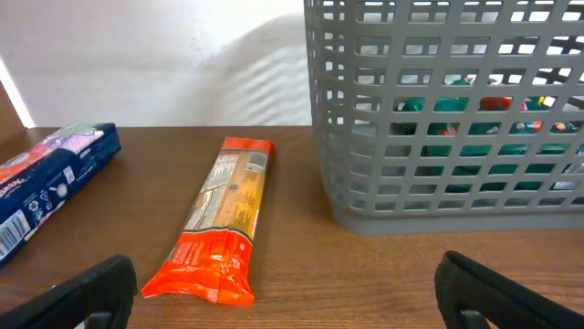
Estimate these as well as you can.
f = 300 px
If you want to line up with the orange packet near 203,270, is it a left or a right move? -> My answer: left.
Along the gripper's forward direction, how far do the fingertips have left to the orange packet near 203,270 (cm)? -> 12.5 cm more.
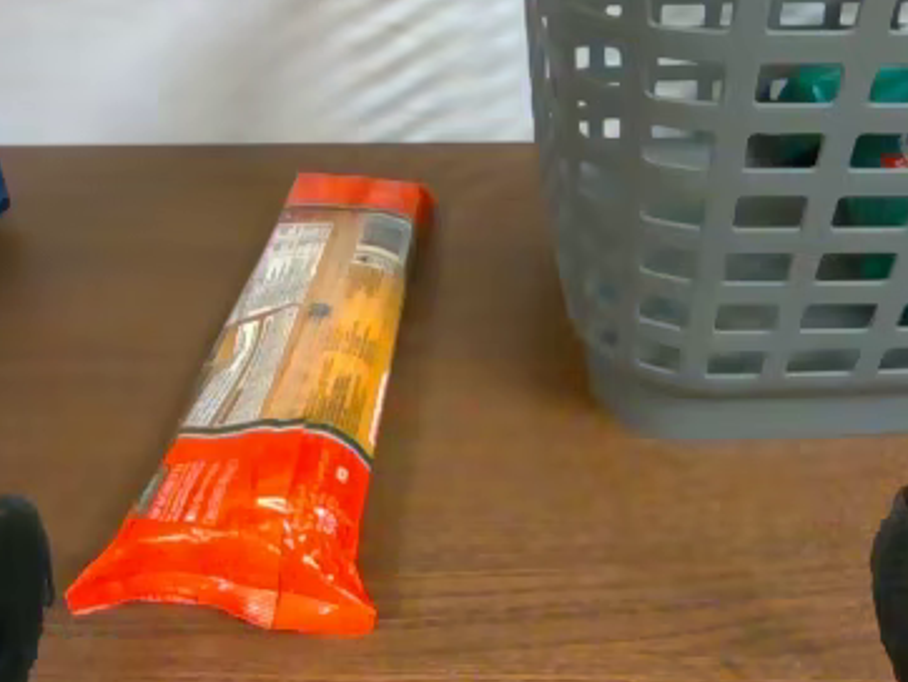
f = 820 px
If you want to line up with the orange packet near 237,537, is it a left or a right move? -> My answer: left.
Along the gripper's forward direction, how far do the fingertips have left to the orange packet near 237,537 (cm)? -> 12.5 cm more.
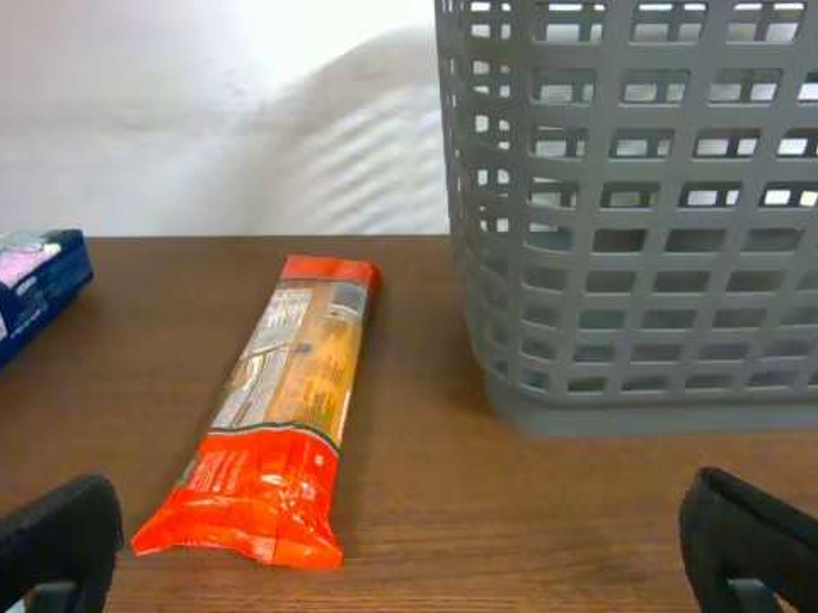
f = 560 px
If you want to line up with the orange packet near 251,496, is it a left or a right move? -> My answer: left.
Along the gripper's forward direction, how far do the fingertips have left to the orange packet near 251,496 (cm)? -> 12.7 cm more.
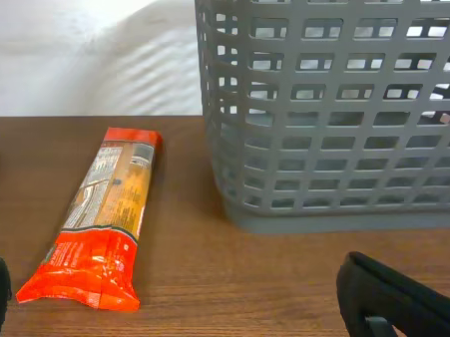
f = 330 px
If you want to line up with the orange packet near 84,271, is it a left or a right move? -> My answer: left.
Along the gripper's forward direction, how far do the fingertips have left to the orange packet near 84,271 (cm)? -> 12.5 cm more.
